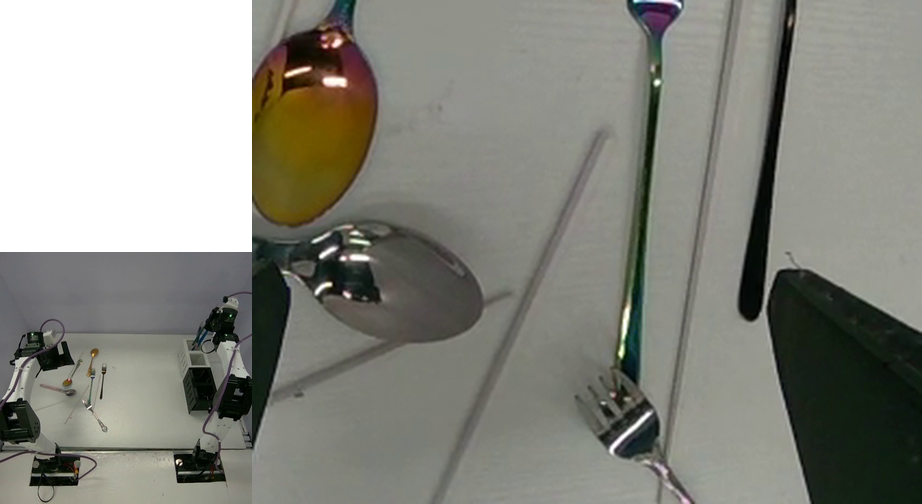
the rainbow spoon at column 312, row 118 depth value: 10.4 inches.
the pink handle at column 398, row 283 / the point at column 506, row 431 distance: 3.4 inches.
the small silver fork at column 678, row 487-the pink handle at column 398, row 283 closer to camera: The pink handle.
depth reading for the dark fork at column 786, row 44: 13.4 inches.
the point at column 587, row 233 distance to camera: 13.3 inches.
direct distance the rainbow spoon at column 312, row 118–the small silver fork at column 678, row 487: 9.1 inches.
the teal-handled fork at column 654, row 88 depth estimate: 12.9 inches.
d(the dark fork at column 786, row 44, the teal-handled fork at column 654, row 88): 2.4 inches.
